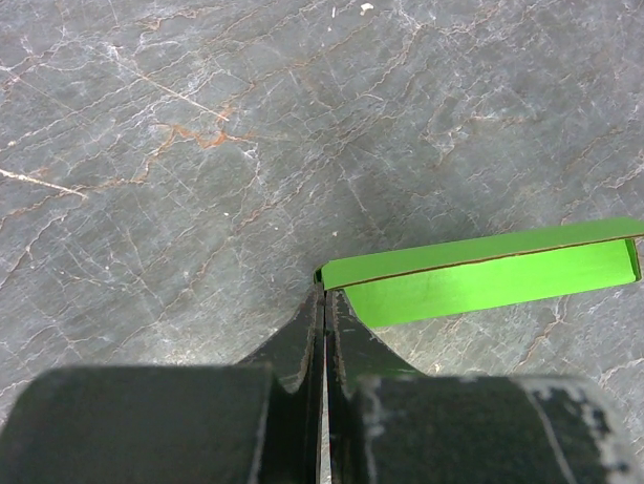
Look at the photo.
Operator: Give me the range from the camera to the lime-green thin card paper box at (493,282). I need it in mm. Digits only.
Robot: 154
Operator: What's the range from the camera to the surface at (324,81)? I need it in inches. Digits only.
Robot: 10.1
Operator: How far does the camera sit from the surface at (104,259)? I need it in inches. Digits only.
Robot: 8.7
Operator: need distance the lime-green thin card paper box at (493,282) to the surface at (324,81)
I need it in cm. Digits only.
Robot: 16.7
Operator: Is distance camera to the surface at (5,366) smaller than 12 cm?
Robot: No
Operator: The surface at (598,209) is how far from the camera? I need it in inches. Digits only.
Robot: 10.4
